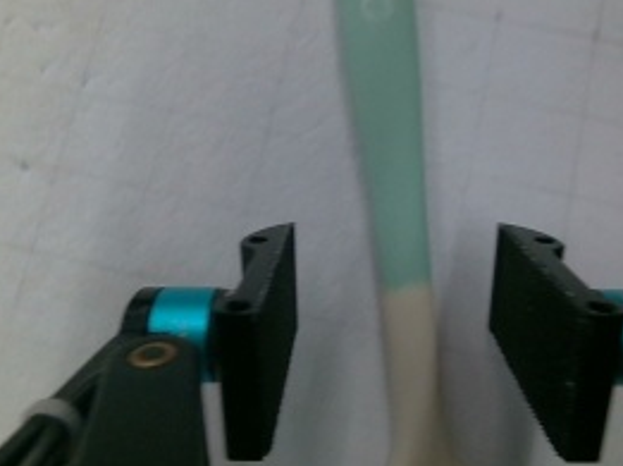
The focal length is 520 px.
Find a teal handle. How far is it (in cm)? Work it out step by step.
Position in the image: (375, 5)
Edge pixels: (355, 122), (422, 116)
Apparent size = √((422 − 355)² + (122 − 116)²) = 67 px
Physical size ≈ 1.6 cm
Distance = focal length × physical size ÷ apparent size = 520 × 1.6 ÷ 67 = 12.4 cm
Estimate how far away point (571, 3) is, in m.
0.13
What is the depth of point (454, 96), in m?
0.12
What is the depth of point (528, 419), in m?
0.11
